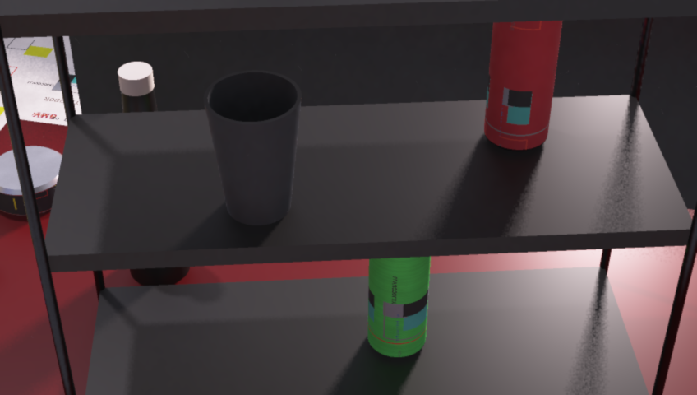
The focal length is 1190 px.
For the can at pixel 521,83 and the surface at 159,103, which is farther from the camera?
the surface at 159,103
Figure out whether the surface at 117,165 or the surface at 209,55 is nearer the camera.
the surface at 117,165
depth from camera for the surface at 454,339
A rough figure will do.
109 centimetres
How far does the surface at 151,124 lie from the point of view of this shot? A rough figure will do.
101 centimetres
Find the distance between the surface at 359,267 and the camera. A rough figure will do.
120 centimetres
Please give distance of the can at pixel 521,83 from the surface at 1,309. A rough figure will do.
55 centimetres
